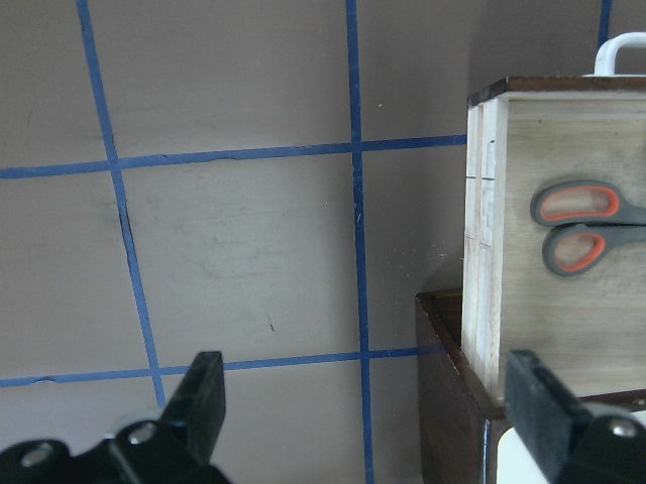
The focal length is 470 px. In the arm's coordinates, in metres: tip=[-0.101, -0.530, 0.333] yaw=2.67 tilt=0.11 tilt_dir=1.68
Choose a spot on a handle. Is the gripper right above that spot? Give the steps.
Handle: at (604, 63)
Spot straight below the gripper: (329, 184)
Error right in the picture ≈ 0.188 m
Error up in the picture ≈ 0.102 m
Picture right, in the arm's axes = (cos(yaw), sin(yaw)) = (cos(2.67), sin(2.67)) = (-0.891, 0.454)
Picture up, in the arm's axes = (-sin(yaw), cos(yaw)) = (-0.454, -0.891)
Move = error right × picture right + error up × picture up = 0.188 × (-0.891, 0.454) + 0.102 × (-0.454, -0.891) = (-0.214, -0.006) m
Goal = tip + move = (-0.101, -0.530) + (-0.214, -0.006) = (-0.315, -0.536) m
Distance to move = √((-0.214)² + (-0.006)²) = 0.214 m
Lined up (within 0.02 m)? 0.214 ≥ 0.02, so no
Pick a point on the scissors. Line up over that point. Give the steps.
Scissors: at (593, 221)
Spot straight below the gripper: (329, 184)
Error right in the picture ≈ 0.210 m
Error up in the picture ≈ -0.018 m
Picture right, in the arm's axes = (cos(yaw), sin(yaw)) = (cos(2.67), sin(2.67)) = (-0.891, 0.454)
Picture up, in the arm's axes = (-sin(yaw), cos(yaw)) = (-0.454, -0.891)
Move = error right × picture right + error up × picture up = 0.210 × (-0.891, 0.454) + (-0.018) × (-0.454, -0.891) = (-0.179, 0.111) m
Goal = tip + move = (-0.101, -0.530) + (-0.179, 0.111) = (-0.280, -0.419) m
Distance to move = √((-0.179)² + 0.111²) = 0.211 m
Lined up to begin with (within 0.02 m)? 0.211 ≥ 0.02, so no
